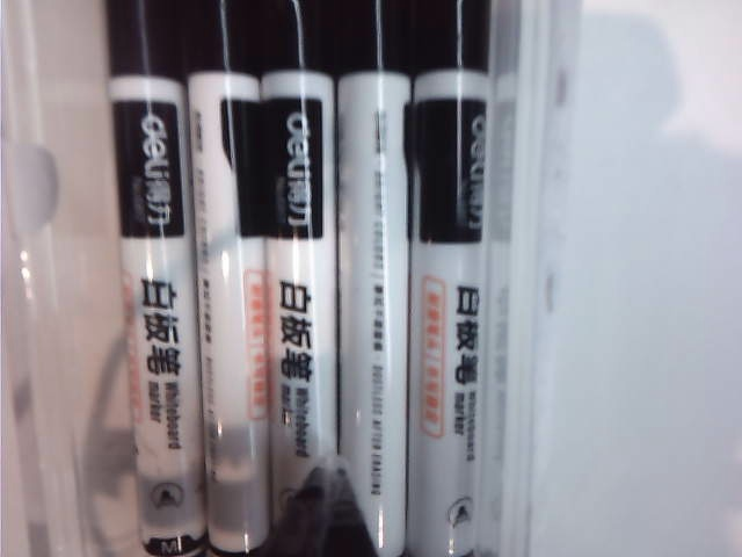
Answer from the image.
Looking through the wrist camera, do I go up or down to face the box near (516, 232) head-on?
Answer:
up
Does the box near (516, 232) appear on the left or right relative to the tool tip?
Answer:
right
